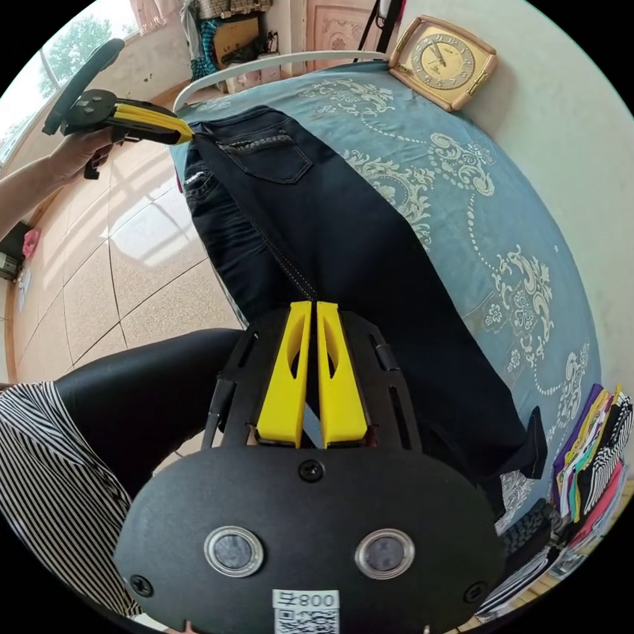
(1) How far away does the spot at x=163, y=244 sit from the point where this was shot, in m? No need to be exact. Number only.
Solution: 0.81
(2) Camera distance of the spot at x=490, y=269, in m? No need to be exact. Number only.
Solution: 0.32
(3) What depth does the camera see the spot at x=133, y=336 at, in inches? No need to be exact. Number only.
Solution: 28
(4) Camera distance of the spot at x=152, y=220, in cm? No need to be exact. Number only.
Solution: 84
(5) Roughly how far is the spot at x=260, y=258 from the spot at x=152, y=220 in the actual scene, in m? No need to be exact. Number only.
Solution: 1.07
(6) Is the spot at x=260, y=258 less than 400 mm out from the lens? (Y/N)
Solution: Y.
